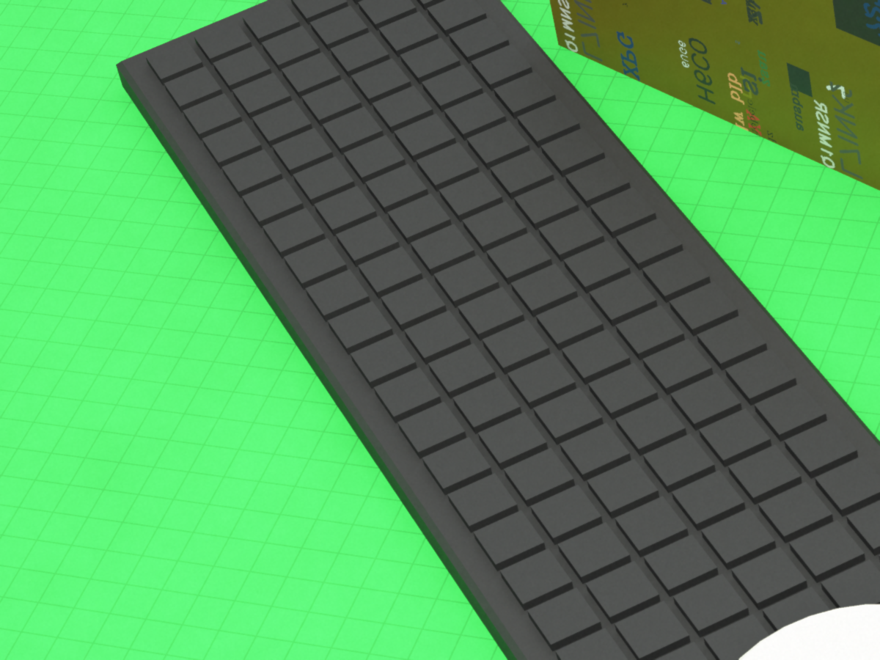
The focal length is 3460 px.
- the keyboard at pixel (x=521, y=328) depth from viewpoint (centimeters): 109.2
- sensor-to-point (x=169, y=531) distance (centimeters): 107.7
- point (x=199, y=562) depth (from camera) (centimeters): 106.5
